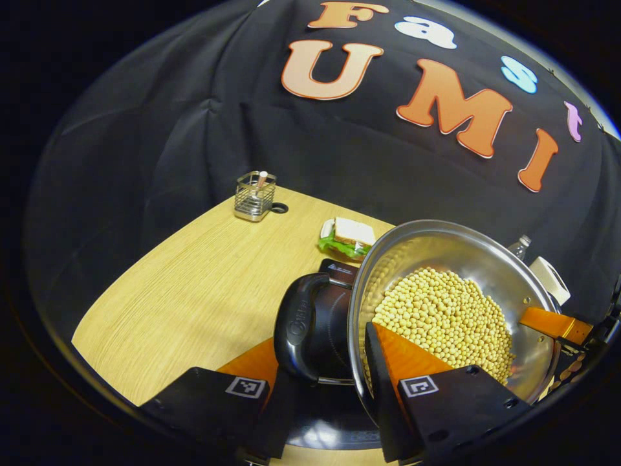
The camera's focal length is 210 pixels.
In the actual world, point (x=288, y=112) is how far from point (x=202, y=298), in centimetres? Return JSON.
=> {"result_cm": 66.6}
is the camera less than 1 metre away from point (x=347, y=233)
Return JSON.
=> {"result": true}
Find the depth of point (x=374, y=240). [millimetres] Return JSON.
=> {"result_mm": 492}
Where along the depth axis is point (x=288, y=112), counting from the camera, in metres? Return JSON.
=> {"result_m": 0.592}
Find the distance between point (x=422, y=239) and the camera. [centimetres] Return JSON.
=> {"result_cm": 20.5}
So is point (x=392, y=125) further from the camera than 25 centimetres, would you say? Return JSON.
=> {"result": true}
